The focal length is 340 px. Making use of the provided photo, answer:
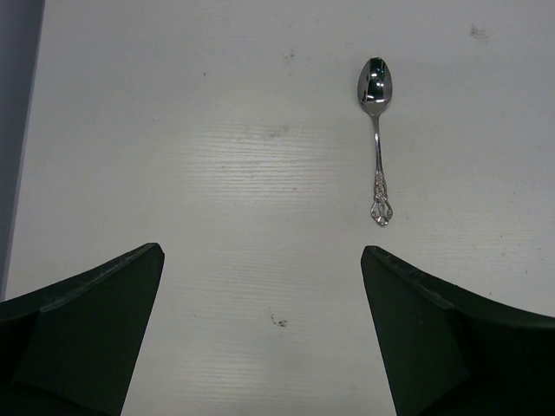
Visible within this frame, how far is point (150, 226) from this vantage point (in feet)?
1.12

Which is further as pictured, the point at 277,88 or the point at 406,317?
the point at 277,88

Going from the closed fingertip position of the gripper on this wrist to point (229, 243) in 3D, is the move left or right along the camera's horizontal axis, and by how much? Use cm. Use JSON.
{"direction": "left", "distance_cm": 3.8}

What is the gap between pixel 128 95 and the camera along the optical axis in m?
0.36

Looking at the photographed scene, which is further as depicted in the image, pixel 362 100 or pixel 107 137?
pixel 107 137

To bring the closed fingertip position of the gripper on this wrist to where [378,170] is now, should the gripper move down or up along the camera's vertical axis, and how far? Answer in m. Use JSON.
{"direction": "up", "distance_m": 0.059}

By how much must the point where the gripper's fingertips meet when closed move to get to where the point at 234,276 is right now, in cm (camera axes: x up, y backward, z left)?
(-4.4, -17.9, 3.3)

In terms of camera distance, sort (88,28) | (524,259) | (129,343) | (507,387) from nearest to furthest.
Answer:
(507,387)
(129,343)
(524,259)
(88,28)

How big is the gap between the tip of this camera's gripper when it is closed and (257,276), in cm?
18.3

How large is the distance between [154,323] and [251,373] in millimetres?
104

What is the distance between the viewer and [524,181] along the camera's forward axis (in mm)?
321

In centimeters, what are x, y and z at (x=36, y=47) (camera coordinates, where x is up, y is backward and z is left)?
(19.0, -38.2, 27.0)

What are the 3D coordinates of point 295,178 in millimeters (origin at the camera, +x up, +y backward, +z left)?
(34, -337, -21)

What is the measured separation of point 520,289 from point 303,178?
226mm

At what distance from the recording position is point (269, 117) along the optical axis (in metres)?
0.35

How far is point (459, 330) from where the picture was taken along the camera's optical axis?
7.3 centimetres

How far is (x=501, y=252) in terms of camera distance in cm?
31.4

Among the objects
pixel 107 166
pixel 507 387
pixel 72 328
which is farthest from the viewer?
pixel 107 166

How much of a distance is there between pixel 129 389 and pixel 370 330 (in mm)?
236

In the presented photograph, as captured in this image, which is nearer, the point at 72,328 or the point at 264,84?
the point at 72,328

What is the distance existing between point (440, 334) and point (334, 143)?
27.8 cm

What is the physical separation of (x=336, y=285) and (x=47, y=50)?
1.338ft

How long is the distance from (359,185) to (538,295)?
191 millimetres

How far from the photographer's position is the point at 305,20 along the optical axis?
35.9 centimetres

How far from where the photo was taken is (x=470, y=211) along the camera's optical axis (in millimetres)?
321

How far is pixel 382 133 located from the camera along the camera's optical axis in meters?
0.34

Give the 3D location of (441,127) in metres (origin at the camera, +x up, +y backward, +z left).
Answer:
(0.085, -0.333, -0.166)
